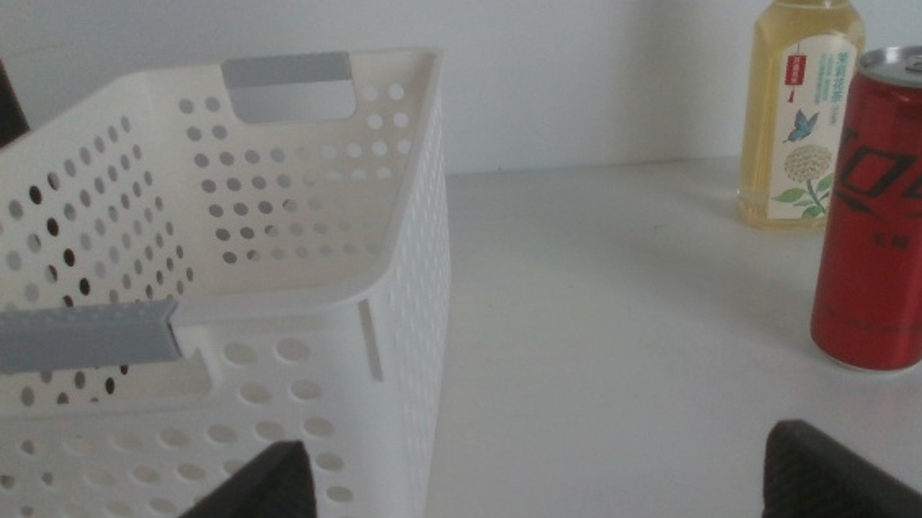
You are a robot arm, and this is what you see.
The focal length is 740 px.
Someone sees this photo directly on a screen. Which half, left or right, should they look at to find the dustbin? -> left
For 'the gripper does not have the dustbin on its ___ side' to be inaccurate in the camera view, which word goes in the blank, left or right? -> left
